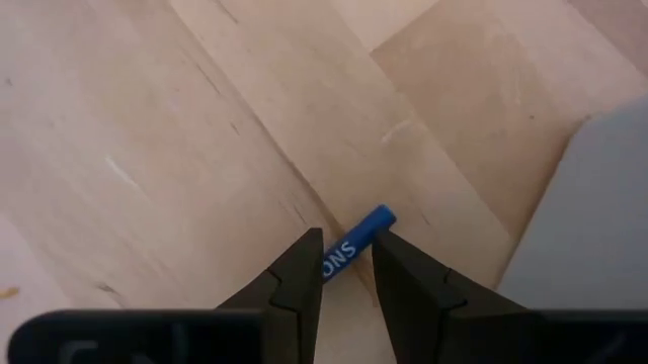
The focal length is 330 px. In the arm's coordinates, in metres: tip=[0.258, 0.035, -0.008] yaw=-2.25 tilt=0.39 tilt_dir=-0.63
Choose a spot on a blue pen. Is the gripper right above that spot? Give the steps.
Blue pen: at (345, 251)
Spot straight below the gripper: (354, 240)
Gap right in the image ≈ -0.003 m
Gap up in the image ≈ -0.004 m
Image right, in the arm's axes = (cos(yaw), sin(yaw)) = (cos(-2.25), sin(-2.25)) = (-0.628, -0.778)
Image up, in the arm's axes = (-sin(yaw), cos(yaw)) = (0.778, -0.628)
Move = gap right · image right + gap up · image up = -0.003 · (-0.628, -0.778) + (-0.004) · (0.778, -0.628) = (-0.001, 0.005) m
Target = tip + move = (0.258, 0.035) + (-0.001, 0.005) = (0.257, 0.040) m
Distance to move = √((-0.001)² + 0.005²) = 0.005 m
Lined up (within 0.02 m)? 0.005 < 0.02, so yes
